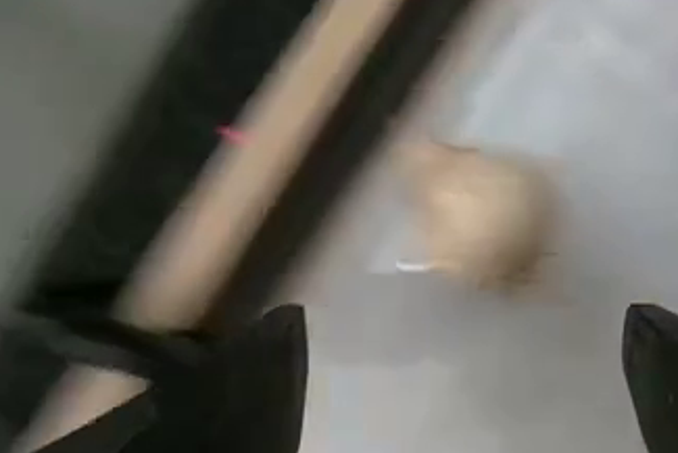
### Along the tool's pointing axis, how far past the tip is the white garlic (centimetres)? Answer in a sentence.
The remaining forward travel before the fingers are even with the white garlic is 8.0 cm.

### For alignment with the white garlic, what lateral step should the arm take (centimetres)? Answer in a sentence.
Compared with the fingertips, the white garlic sits off to the side by 1.0 cm right.

